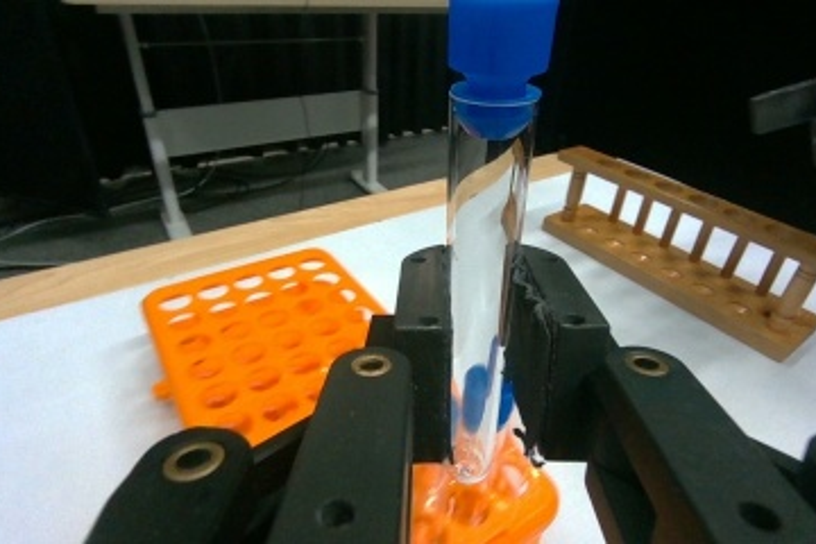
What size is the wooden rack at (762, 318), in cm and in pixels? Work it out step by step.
Physical size ≈ 21.4 cm
Opposite edges: (566, 207), (804, 301)
Size in pixels = √((804 − 566)² + (301 − 207)²) = 256 px
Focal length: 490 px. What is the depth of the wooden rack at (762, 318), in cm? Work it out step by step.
Depth = focal length × physical size ÷ size in pixels = 490 × 21.4 ÷ 256 = 41.0 cm
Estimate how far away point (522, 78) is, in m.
0.064
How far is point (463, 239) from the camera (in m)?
0.079
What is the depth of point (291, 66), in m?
1.988
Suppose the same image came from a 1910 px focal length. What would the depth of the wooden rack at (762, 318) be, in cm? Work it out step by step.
Depth = focal length × physical size ÷ size in pixels = 1910 × 21.4 ÷ 256 = 159.7 cm
